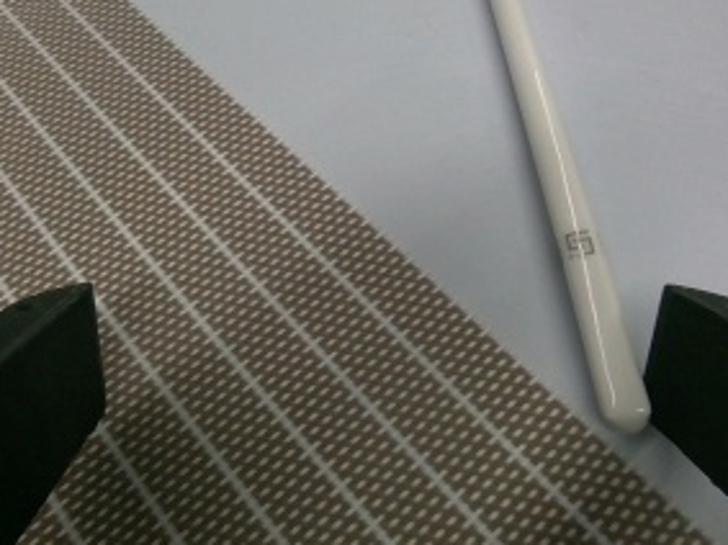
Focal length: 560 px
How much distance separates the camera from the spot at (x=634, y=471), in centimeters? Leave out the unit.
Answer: 9.6
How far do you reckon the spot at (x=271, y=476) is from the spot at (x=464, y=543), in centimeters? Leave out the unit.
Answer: 3.3
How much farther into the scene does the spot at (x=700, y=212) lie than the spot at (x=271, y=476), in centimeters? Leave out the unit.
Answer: 2.3
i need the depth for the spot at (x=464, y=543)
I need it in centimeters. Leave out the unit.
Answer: 9.1
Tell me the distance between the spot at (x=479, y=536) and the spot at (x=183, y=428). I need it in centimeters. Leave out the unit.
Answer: 5.3
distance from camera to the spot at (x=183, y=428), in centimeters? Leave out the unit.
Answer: 9.7
